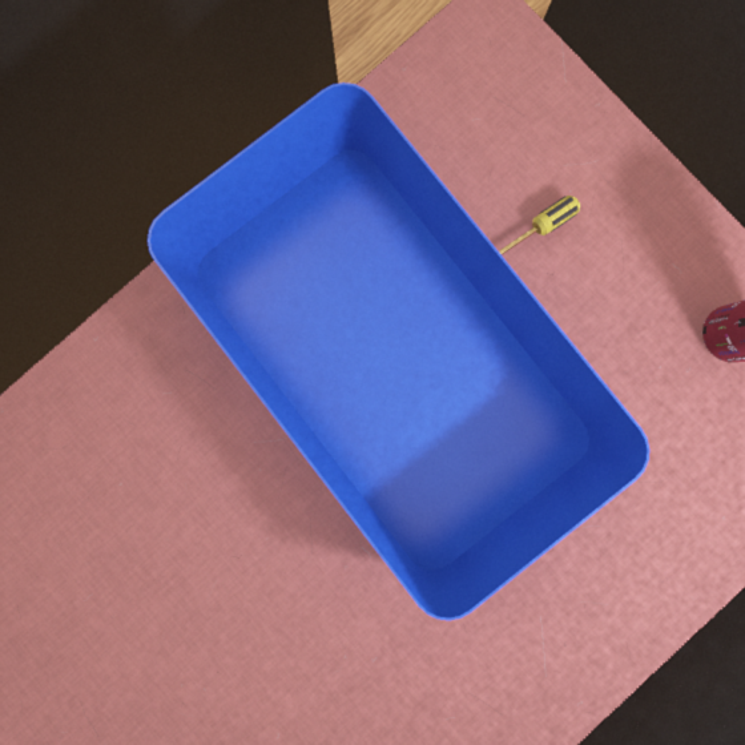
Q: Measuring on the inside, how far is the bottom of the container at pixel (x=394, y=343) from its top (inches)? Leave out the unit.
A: 3.7
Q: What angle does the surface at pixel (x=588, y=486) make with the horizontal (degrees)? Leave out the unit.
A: 90
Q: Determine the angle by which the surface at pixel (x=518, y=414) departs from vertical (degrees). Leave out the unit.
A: 90
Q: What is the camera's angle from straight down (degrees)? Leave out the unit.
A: 3
